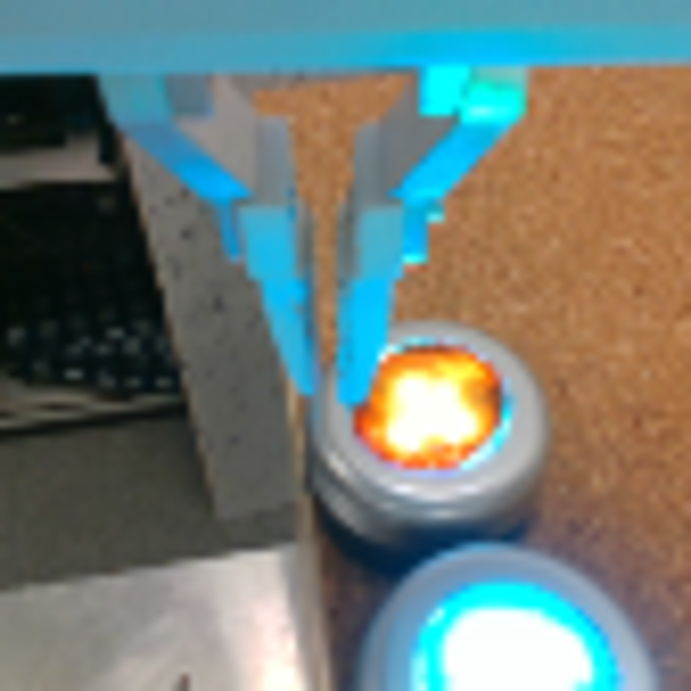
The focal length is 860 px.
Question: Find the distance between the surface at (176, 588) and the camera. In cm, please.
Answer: 70.8

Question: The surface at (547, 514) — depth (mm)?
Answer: 259

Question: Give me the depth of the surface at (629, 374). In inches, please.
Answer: 11.5

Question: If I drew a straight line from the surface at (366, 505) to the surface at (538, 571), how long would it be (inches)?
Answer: 1.8

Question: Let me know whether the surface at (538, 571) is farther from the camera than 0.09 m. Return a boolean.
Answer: true

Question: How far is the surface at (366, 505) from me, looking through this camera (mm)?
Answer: 226

